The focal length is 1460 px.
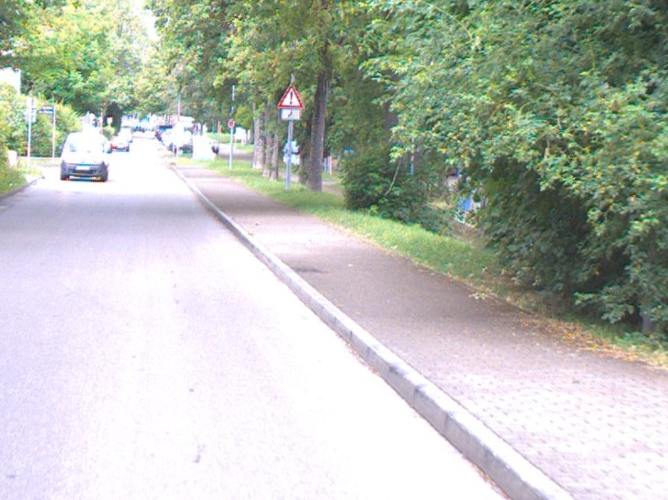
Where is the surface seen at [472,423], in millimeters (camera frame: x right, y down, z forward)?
(757, 914, 8246)

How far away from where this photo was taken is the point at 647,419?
27.7ft

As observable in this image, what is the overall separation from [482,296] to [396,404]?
19.7 ft

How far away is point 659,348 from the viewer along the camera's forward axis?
1183 centimetres

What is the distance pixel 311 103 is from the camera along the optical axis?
50.5 m

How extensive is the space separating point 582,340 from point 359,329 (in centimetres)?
183

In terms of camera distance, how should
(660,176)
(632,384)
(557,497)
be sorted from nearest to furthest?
(557,497), (632,384), (660,176)

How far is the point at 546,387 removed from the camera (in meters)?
9.60

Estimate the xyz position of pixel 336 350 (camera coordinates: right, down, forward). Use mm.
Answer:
(12, 779, 12044)

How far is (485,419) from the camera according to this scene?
27.2ft

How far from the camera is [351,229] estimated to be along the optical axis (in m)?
26.9

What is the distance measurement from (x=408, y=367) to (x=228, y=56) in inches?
1979

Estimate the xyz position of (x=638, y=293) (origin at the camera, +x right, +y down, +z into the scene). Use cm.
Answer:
(246, 33, 1216)

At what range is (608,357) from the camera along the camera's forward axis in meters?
11.1

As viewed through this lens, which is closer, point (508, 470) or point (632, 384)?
point (508, 470)

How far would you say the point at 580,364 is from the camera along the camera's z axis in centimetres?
1073

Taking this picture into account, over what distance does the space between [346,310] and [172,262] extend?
690cm

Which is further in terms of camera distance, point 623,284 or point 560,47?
point 623,284

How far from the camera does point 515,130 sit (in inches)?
471

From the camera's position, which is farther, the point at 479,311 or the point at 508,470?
the point at 479,311

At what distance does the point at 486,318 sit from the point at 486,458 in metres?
6.08

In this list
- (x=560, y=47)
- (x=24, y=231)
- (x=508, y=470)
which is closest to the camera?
(x=508, y=470)

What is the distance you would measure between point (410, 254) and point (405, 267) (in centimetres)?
185
